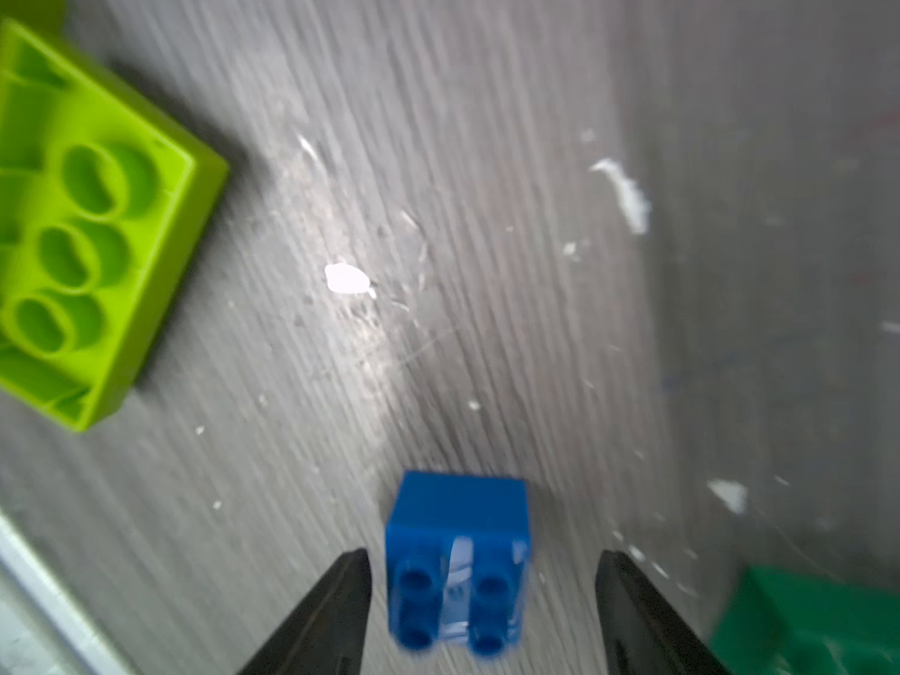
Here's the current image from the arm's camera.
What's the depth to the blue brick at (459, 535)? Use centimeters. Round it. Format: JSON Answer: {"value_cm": 9}
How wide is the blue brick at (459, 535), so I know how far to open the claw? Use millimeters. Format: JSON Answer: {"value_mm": 31}
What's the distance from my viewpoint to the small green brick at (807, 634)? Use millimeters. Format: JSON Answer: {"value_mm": 93}
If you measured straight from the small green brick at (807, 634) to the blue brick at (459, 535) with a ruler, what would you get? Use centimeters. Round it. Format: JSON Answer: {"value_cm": 9}
